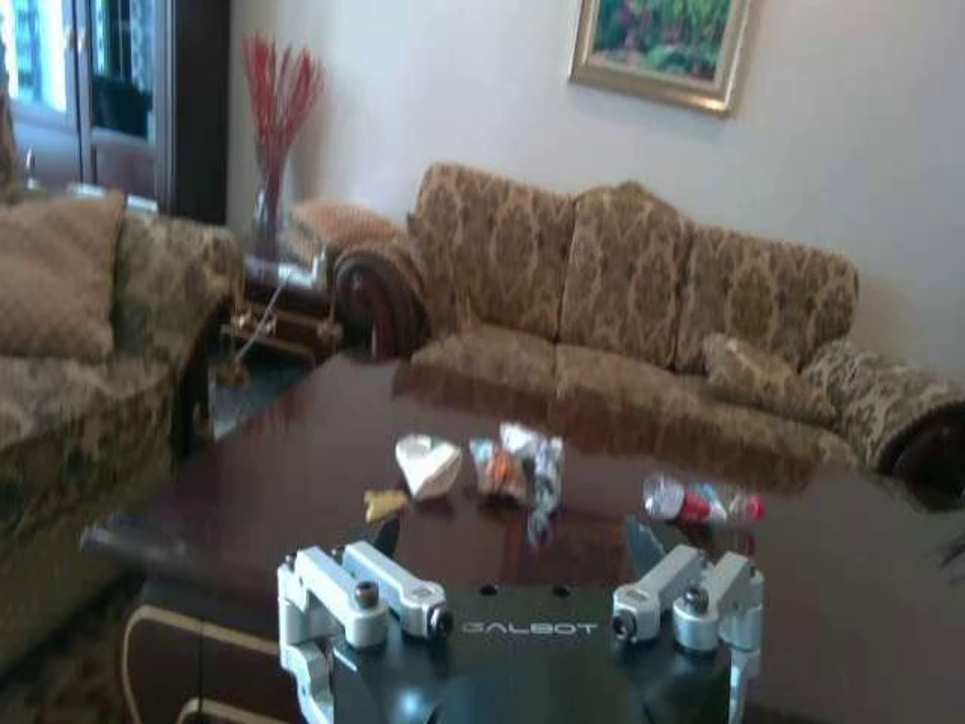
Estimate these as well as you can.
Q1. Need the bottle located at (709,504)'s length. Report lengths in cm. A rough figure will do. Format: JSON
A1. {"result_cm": 21}

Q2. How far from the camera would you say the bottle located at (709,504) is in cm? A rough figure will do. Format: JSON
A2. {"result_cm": 80}

